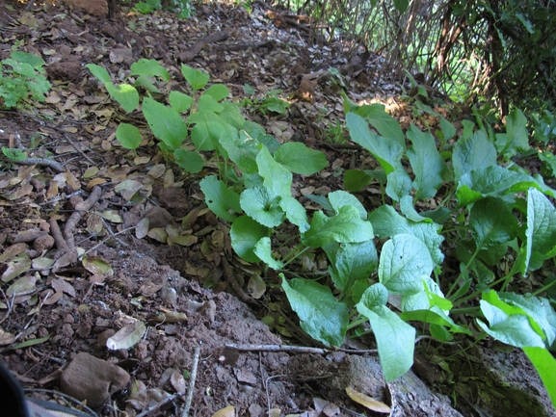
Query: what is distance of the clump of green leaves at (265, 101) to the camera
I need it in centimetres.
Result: approx. 137.4cm
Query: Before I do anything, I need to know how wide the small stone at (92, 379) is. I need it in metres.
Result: approx. 0.086m
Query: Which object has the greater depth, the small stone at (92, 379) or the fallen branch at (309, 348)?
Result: the fallen branch
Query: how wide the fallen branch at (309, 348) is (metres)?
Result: approx. 0.009m
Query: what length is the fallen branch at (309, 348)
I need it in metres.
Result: approx. 0.306m
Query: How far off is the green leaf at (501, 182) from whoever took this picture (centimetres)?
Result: approx. 101.9cm
